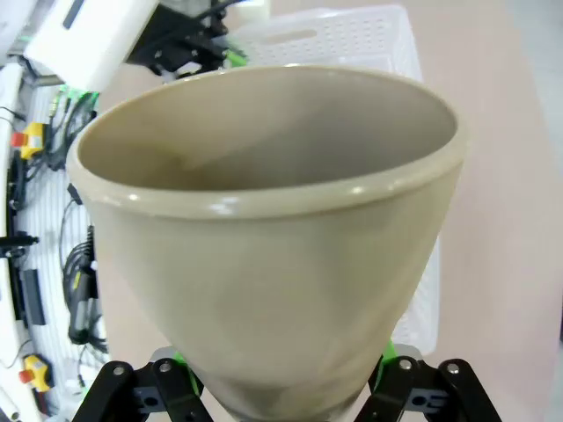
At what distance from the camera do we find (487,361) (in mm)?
269

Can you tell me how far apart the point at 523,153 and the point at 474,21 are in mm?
166

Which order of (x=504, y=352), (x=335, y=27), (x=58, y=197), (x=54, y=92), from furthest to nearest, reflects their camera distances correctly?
(x=58, y=197), (x=54, y=92), (x=504, y=352), (x=335, y=27)

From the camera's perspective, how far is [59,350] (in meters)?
0.63

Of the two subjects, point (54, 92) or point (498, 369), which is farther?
point (54, 92)

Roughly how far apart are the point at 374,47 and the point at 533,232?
0.25 meters

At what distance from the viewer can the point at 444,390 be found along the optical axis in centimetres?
8.2

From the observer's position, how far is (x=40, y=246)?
64.3 centimetres

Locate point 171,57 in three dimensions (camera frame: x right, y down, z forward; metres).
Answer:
(-0.081, -0.120, 0.199)

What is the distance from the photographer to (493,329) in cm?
26.9

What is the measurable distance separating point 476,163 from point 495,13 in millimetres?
205

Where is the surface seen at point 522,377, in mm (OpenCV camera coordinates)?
(266, 171, 254)

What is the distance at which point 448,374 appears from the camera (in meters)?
0.08

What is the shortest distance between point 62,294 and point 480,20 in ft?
3.02

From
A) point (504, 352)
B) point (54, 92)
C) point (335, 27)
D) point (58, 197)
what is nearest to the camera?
point (335, 27)

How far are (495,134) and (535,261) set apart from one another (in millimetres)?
138

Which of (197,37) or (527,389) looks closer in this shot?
(197,37)

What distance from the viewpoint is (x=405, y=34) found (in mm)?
215

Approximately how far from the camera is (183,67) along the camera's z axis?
0.23 metres

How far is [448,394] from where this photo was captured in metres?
0.08

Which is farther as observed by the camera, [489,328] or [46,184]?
[46,184]

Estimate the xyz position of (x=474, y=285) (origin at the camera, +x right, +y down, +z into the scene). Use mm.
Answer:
(190, 61, 277)

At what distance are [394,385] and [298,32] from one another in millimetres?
273
